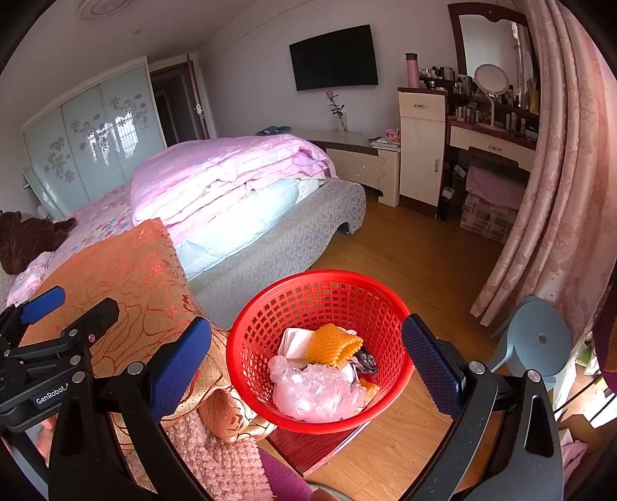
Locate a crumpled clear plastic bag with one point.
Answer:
(316, 389)

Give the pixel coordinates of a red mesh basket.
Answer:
(270, 308)

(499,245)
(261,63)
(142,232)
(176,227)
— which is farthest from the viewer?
(261,63)

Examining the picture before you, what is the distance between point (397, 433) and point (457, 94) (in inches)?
65.38

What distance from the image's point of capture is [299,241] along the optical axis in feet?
3.290

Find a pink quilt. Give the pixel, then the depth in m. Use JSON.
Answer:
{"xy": [231, 174], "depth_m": 0.828}

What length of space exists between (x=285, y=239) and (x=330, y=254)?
0.339 metres

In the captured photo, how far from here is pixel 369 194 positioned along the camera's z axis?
1702mm

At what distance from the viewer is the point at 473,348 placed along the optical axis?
66.1 centimetres

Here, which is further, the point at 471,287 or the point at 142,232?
the point at 471,287

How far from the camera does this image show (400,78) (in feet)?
4.173

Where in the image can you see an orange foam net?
[334, 345]

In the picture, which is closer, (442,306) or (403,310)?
(403,310)

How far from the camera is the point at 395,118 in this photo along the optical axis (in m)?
1.506

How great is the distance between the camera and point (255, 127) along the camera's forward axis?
9.523ft

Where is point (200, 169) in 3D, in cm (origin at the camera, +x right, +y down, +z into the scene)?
(-40.4, -32.1, 80.3)

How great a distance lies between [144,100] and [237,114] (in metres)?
1.560

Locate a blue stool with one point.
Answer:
(540, 339)

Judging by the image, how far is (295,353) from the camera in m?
0.317

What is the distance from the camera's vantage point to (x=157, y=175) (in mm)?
858

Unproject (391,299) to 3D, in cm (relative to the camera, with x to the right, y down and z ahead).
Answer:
(10.0, 5.4, 26.3)

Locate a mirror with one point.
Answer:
(492,79)

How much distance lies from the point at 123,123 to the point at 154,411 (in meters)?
4.013
